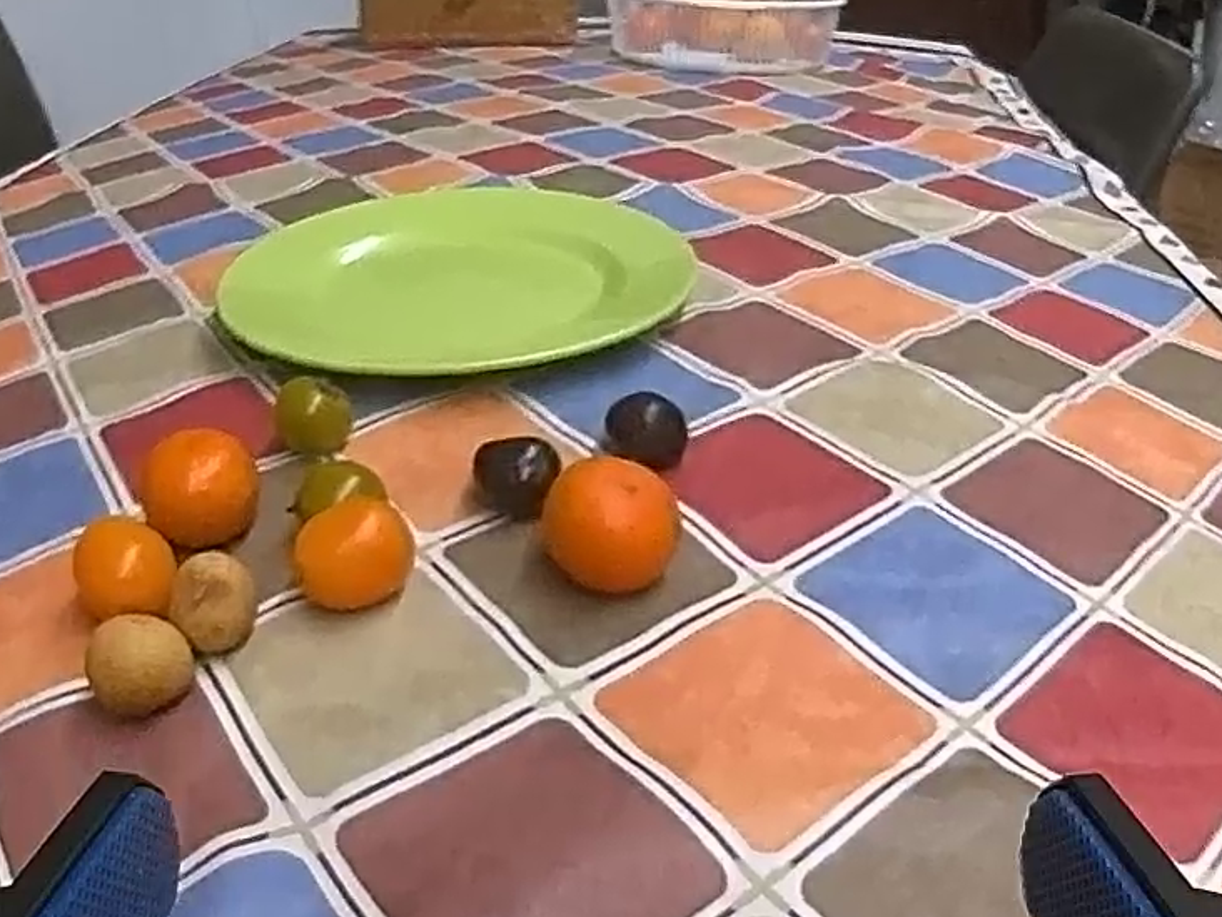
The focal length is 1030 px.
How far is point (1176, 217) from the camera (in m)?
1.851
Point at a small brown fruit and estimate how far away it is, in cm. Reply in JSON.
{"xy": [211, 607], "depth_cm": 26.0}
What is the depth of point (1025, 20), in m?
2.258
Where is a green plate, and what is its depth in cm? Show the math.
Pixel: (441, 283)
Endpoints: (220, 295), (695, 268)
Apparent size = √((695 - 220)² + (295 - 268)²) = 476 px
Physical size ≈ 21.4 cm
Depth = focal length · physical size / apparent size = 1030 · 21.4 / 476 = 46.3 cm
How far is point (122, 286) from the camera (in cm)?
50.0
